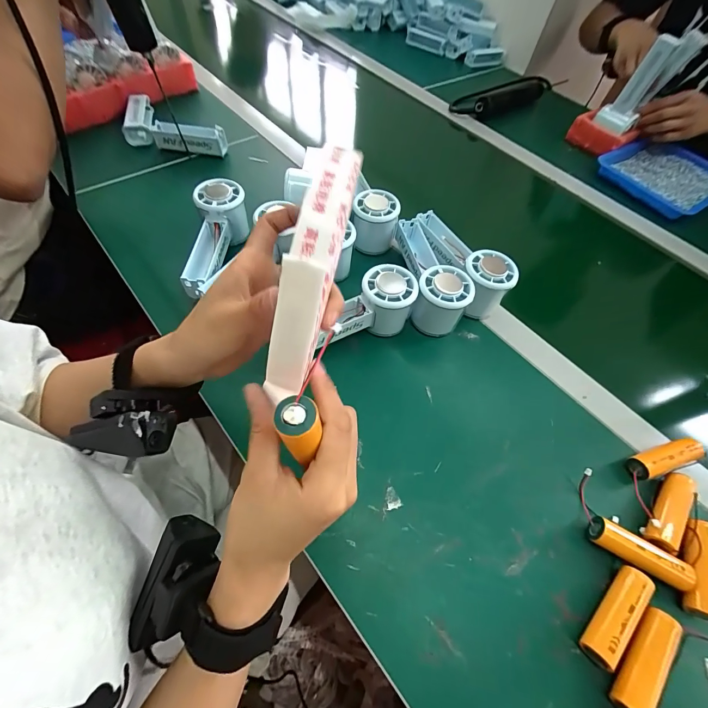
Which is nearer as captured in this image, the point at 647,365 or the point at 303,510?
the point at 303,510

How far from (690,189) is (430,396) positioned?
64.1 centimetres

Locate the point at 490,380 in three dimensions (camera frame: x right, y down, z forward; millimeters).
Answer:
(146, 29, 362)

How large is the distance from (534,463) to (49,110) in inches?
24.48

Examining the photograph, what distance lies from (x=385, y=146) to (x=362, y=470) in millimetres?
914

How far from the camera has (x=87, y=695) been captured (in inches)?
6.34

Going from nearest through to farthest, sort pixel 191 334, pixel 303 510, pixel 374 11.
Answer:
pixel 303 510
pixel 191 334
pixel 374 11

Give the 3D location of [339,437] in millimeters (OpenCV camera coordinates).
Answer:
(-8, 44, 178)

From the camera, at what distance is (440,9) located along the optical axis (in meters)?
0.791

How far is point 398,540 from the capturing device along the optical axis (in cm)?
27.7

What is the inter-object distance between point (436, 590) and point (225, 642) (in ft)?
0.516

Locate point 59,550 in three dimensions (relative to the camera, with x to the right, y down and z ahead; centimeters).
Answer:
(-16.5, 11.0, 18.9)

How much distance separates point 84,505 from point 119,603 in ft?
0.201

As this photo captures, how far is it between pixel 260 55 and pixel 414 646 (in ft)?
8.134

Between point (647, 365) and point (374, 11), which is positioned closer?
point (647, 365)

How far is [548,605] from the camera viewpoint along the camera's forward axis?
0.862 ft

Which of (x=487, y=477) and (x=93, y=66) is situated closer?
(x=487, y=477)

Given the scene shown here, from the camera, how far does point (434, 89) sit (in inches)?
28.60

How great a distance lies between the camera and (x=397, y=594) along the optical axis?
0.258 meters

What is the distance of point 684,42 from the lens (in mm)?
525

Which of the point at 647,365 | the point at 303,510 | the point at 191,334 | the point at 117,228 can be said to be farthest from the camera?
the point at 647,365

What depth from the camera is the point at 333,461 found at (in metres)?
0.174

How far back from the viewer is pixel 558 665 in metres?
0.244
